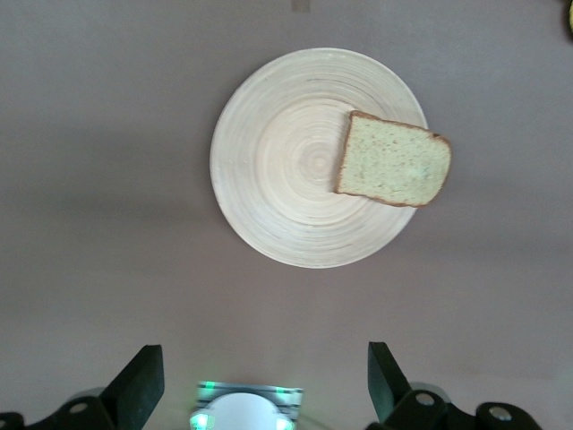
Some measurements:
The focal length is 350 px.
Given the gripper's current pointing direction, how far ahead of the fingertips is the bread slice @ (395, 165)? Approx. 31.2 cm.
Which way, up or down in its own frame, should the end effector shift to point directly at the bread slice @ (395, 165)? Up.
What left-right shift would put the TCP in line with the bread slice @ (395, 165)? Right by 15.2 cm.
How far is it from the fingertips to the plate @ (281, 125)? Approx. 36.4 cm.
